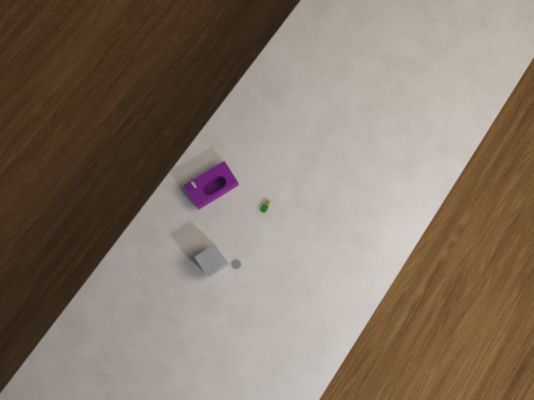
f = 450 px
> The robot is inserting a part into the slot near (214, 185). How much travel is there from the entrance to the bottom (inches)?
around 1.1 in
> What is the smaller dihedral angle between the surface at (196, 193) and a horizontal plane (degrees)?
around 0°
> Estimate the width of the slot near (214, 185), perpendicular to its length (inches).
around 1.2 in
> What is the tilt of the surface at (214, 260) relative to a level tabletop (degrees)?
around 0°
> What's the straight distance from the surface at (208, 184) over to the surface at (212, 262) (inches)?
around 7.4 in
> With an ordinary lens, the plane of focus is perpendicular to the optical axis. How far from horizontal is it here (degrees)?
around 12°
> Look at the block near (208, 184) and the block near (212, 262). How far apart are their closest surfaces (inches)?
around 3.6 in
